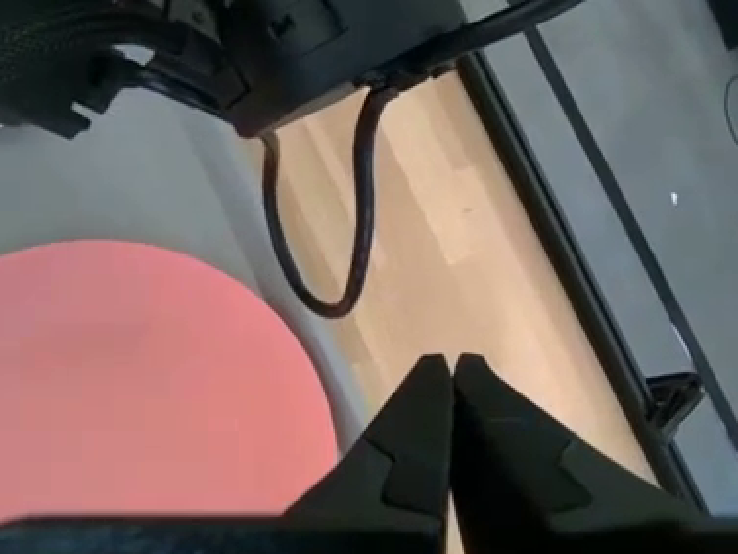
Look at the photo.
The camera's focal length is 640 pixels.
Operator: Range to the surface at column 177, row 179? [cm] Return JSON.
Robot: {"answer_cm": 39.9}
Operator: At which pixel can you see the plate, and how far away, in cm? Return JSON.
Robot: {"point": [44, 419], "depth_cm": 32.5}
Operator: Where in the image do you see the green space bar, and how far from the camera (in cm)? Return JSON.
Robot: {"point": null, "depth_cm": null}
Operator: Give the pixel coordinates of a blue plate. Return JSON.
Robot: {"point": null}
